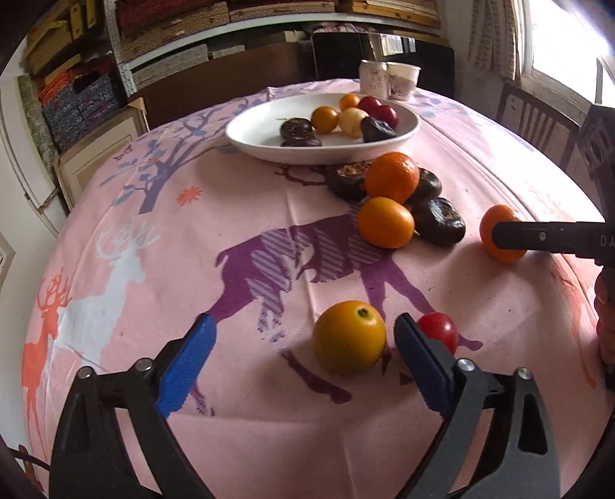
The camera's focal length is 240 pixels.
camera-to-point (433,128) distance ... 30.0 centimetres
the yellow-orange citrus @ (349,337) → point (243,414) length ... 7.2 centimetres
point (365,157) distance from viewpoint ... 21.3 centimetres
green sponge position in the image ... Not in the image
